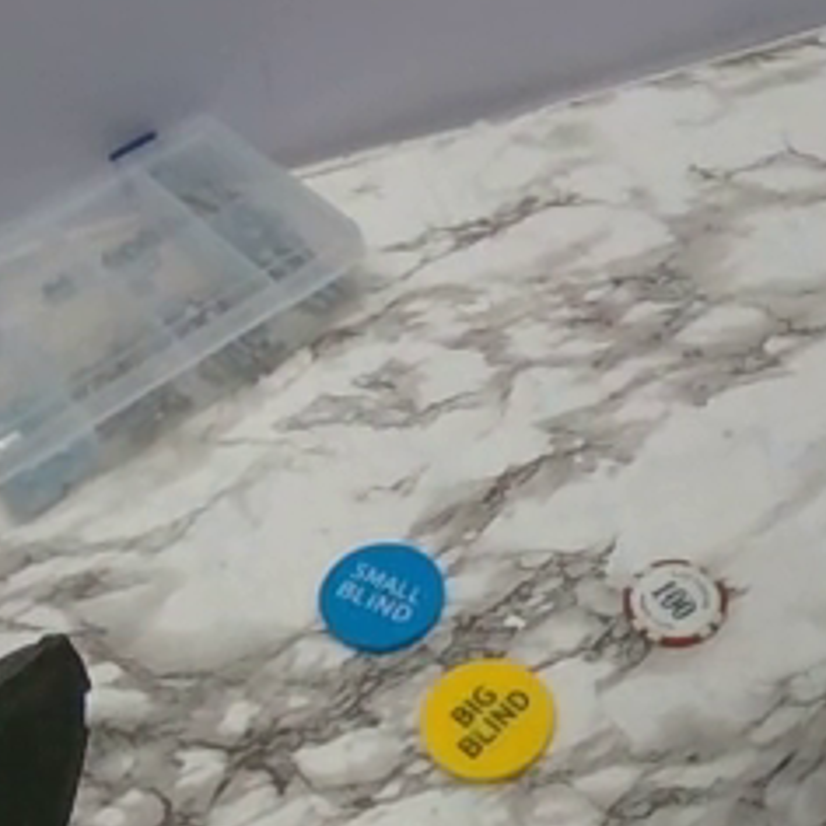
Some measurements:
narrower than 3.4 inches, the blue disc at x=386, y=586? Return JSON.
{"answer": true}
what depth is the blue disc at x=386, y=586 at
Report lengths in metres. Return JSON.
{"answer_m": 0.551}
